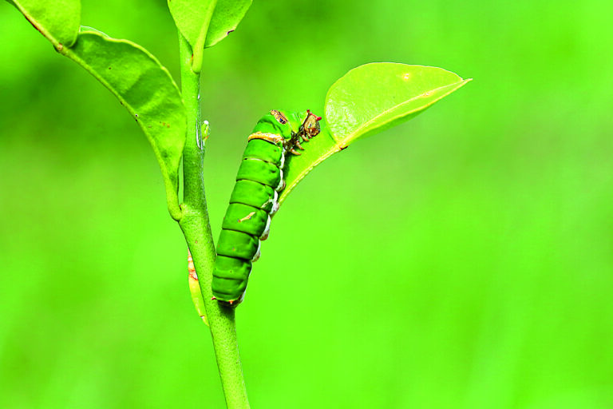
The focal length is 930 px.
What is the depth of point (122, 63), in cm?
18.5
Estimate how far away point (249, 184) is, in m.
0.243
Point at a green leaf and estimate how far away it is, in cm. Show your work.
Location: (140, 97)
Opposite edges: (87, 27), (179, 216)
Apparent size = √((179 - 87)² + (216 - 27)²) = 210 px
Real size ≈ 4.2 cm
Depth = focal length × real size / apparent size = 930 × 4.2 / 210 = 18.6 cm
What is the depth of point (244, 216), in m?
0.239
